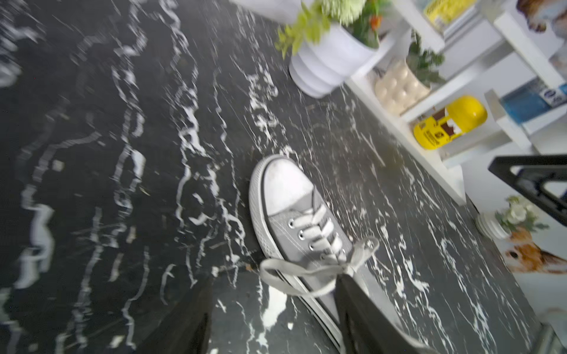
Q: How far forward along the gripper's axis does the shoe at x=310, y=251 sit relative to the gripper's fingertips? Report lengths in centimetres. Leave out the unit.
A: 7.9
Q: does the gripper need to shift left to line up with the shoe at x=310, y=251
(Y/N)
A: N
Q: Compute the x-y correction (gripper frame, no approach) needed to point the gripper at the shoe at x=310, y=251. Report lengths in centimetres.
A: 3.2 right, then 6.6 down
